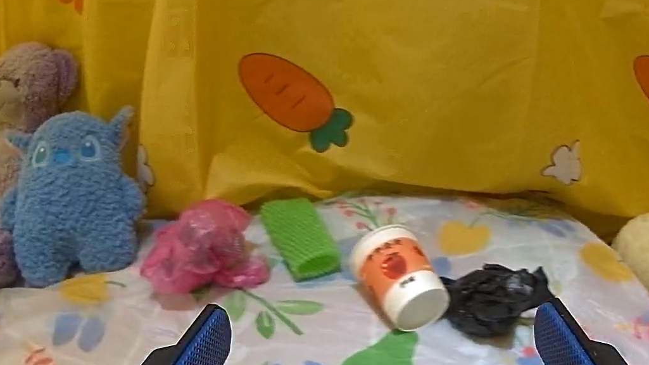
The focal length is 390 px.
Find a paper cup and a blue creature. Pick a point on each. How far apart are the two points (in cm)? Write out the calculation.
Paper cup: at (389, 259), depth ≈ 33.8 cm
Blue creature: at (72, 208), depth ≈ 32.5 cm
Difference in the image plane ≈ 35.1 cm
Depth difference = 33.8 − 32.5 = 1.3 cm
Straight-line distance = √(difference in the image plane² + depth difference²) = √(35.1² + 1.3²) = 35.1 cm
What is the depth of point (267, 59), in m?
0.441
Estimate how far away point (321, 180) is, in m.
0.524
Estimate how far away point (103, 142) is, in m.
0.373
